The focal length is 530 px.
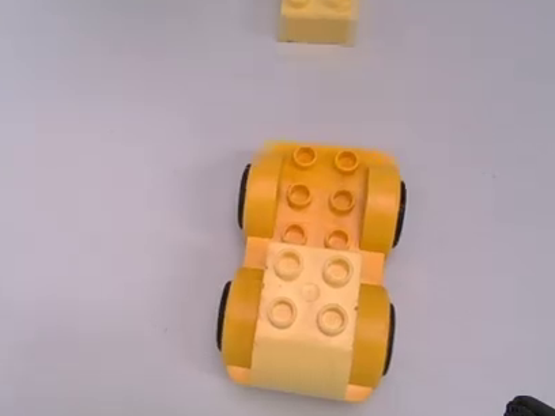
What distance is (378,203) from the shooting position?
0.625 ft

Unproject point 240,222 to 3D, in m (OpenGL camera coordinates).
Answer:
(-0.015, -0.006, -0.205)

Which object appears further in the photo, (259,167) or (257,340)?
(259,167)

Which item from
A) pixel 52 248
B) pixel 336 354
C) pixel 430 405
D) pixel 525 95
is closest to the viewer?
pixel 336 354

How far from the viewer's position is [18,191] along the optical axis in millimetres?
230

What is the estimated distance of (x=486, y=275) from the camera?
0.213 metres

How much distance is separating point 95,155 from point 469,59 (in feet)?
0.569

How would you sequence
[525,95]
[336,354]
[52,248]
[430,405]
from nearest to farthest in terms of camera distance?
[336,354] < [430,405] < [52,248] < [525,95]

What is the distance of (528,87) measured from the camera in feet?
0.793

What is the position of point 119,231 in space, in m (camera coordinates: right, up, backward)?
(-0.067, -0.010, -0.222)

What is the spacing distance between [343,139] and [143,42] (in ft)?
0.352

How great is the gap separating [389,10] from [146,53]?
0.117 m

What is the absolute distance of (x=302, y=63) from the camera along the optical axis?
0.249 meters

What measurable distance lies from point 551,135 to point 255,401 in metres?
0.166

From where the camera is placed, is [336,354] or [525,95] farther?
[525,95]

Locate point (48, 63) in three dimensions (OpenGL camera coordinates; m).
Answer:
(-0.111, 0.070, -0.253)

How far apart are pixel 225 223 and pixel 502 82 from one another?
13.7 cm

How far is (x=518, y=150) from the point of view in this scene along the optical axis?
0.231 meters

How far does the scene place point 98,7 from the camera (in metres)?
0.263

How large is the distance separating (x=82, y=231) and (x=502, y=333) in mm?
174

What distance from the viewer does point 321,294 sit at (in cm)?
17.2

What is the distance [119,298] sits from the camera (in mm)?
212

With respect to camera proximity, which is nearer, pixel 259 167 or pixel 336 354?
pixel 336 354
